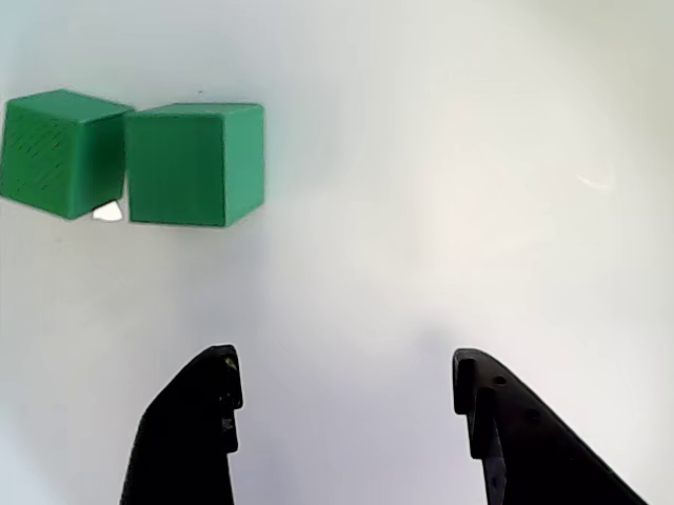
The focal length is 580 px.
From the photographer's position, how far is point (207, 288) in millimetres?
146

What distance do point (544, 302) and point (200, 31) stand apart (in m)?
0.106

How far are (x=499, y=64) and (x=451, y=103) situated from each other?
0.014 m

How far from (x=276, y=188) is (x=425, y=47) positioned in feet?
0.156

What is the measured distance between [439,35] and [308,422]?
0.104 metres

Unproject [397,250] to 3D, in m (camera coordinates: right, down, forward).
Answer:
(0.004, 0.000, 0.133)

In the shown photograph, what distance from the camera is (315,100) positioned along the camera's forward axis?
0.416ft

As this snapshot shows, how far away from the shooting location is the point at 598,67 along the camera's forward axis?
11.2cm

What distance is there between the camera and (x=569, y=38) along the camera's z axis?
0.112 m

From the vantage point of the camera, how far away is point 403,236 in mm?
131

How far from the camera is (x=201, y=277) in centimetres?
14.5

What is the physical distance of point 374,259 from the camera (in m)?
0.134

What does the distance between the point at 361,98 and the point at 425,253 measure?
1.48 inches

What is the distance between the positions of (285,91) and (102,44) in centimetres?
5.9

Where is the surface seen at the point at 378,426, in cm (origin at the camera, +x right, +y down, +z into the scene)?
(0.0, 4.7, 14.6)

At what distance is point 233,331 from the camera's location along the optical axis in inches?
5.79

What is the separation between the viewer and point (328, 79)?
0.410 feet

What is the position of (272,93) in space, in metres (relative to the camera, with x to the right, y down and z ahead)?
(-0.025, -0.036, 0.128)
